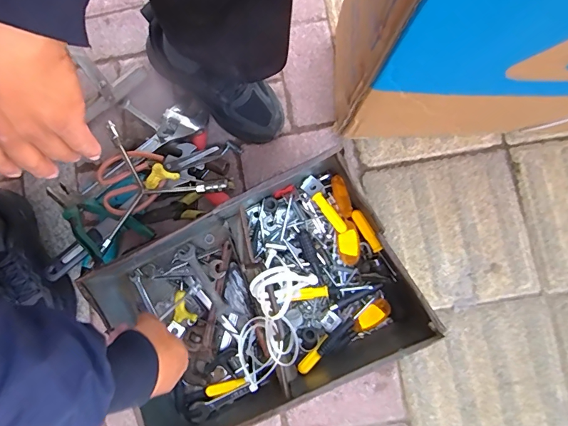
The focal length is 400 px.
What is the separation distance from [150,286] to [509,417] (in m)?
0.60

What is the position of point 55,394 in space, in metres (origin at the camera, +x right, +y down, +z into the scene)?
(-0.180, 0.143, 0.302)

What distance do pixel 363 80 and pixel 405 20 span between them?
151 millimetres

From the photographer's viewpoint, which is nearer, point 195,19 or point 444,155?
point 195,19

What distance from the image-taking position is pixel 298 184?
2.156ft

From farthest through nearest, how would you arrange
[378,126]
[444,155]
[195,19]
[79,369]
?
[444,155] → [378,126] → [195,19] → [79,369]

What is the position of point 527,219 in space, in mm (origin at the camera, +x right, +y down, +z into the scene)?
(390, 10, 672)

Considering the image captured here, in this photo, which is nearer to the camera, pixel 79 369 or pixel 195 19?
pixel 79 369

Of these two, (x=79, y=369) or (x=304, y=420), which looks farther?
(x=304, y=420)

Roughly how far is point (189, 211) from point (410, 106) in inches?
15.06

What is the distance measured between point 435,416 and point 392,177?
15.11 inches

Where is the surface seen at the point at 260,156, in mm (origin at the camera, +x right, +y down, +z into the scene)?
(-42, -100, 700)

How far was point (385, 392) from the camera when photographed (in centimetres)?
64.7

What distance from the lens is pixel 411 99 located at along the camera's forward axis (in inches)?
19.27

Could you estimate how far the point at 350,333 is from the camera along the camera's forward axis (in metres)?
0.64

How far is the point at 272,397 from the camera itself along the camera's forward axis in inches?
24.66

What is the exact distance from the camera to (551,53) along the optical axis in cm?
35.4

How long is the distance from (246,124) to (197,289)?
287 mm

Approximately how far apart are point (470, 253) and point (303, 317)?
0.951 feet

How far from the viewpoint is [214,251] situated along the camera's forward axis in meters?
0.67

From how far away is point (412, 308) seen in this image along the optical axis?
615mm

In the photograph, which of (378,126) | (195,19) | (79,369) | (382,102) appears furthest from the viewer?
(378,126)

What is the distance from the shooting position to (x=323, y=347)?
62.8 centimetres
